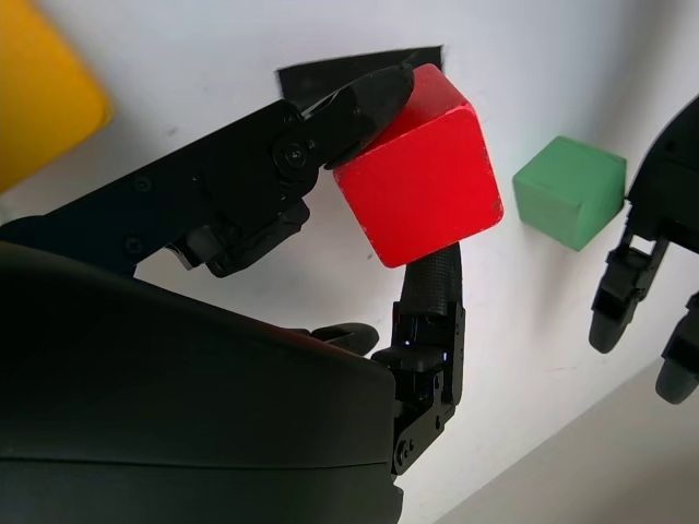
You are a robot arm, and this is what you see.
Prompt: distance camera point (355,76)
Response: ~7.4 inches

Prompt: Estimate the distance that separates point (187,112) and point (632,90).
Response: ~11.7 inches

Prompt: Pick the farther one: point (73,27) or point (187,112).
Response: Point (187,112)

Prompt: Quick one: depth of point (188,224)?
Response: ~3.1 inches

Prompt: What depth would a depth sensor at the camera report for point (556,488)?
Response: ~27.2 inches

